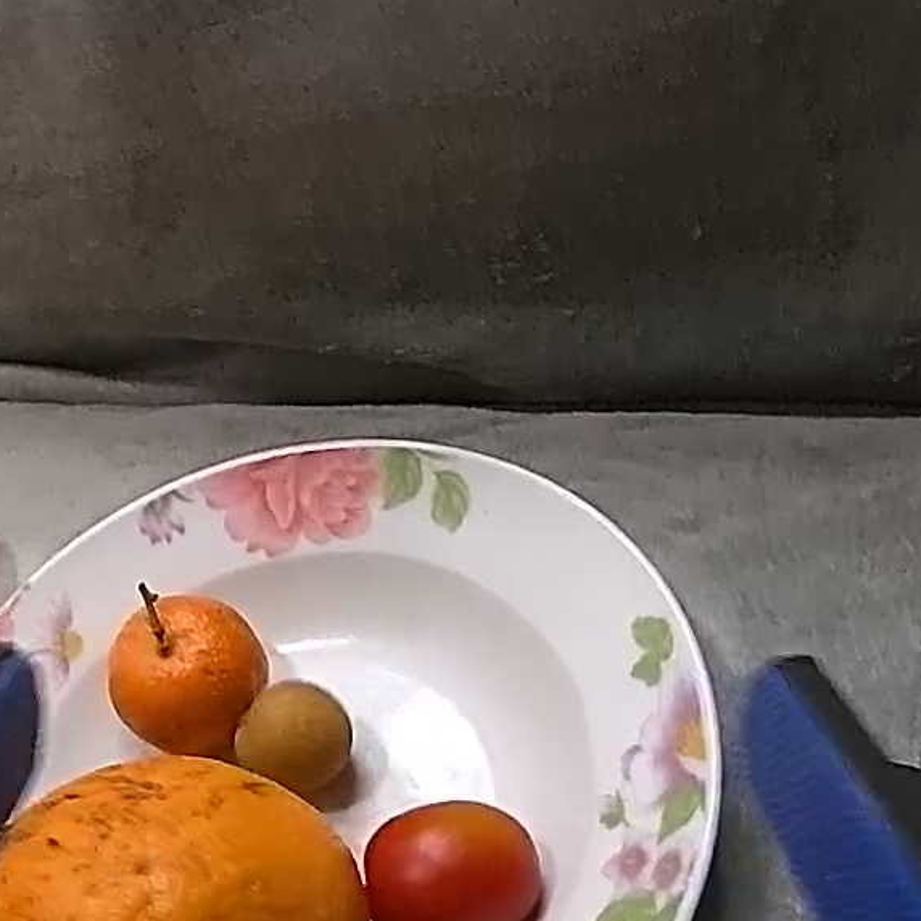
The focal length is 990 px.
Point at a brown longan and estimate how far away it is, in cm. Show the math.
Location: (290, 739)
Edges: (248, 710), (353, 762)
Apparent span = √((353 - 248)² + (762 - 710)²) = 117 px
Physical span ≈ 2.5 cm
Distance from the camera = focal length × physical span / apparent span = 990 × 2.5 / 117 = 21.2 cm
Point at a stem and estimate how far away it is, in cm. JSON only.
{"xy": [156, 623], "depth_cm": 21.4}
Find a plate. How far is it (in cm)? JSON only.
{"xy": [509, 504], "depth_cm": 22.9}
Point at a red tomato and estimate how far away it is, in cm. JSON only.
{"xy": [453, 879], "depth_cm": 16.1}
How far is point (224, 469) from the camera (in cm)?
25.7
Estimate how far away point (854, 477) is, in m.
0.239
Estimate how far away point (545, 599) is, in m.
0.215
